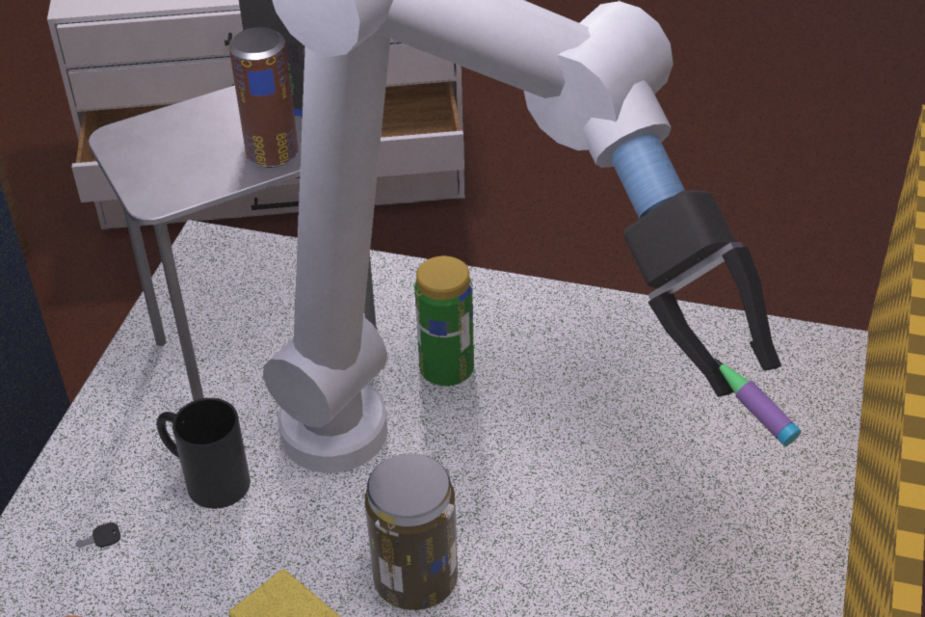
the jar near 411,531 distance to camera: 1.30 m
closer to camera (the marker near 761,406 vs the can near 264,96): the marker
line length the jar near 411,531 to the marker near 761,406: 0.36 m
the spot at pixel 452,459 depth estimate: 1.53 m
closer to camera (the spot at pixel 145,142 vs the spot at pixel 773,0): the spot at pixel 145,142
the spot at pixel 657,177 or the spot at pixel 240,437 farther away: the spot at pixel 240,437
